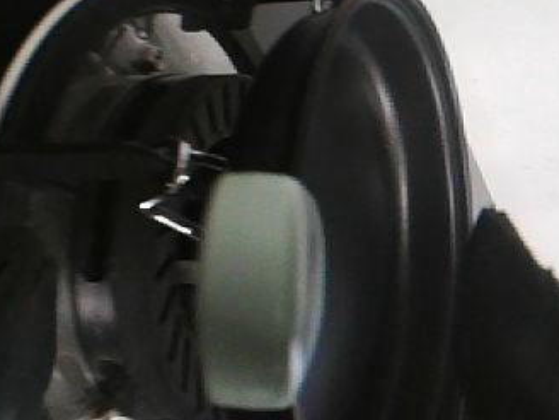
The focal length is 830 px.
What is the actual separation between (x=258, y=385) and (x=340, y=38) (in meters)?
0.105

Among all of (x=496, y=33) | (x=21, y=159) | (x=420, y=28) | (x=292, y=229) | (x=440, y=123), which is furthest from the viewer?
(x=496, y=33)

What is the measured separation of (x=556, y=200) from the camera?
32.61 inches

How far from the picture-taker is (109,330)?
232 millimetres

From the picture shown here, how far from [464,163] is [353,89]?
63 mm

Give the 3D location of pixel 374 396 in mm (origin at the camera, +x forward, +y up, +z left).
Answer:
(297, -63, -32)

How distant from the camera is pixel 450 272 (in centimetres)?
31.9

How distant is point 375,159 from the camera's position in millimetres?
300

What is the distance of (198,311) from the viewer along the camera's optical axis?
0.388 feet

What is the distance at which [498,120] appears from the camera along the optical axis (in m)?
0.706

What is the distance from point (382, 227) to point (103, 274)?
0.116 m

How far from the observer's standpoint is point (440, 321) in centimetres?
31.5

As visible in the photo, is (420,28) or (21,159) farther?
(420,28)

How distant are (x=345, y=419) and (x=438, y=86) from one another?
11.8 cm

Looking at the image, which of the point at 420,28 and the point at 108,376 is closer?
the point at 108,376

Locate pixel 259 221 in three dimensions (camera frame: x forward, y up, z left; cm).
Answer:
(11.7, -0.1, 0.3)

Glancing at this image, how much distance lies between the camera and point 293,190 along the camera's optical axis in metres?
0.120

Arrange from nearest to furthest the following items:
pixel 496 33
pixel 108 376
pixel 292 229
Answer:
1. pixel 292 229
2. pixel 108 376
3. pixel 496 33

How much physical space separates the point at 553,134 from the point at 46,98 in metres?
0.571

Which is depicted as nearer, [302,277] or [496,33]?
[302,277]

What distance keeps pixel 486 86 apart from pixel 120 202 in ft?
1.614

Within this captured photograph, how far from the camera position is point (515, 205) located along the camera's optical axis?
2.819ft

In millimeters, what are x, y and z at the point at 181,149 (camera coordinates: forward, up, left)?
(176, 13, 21)
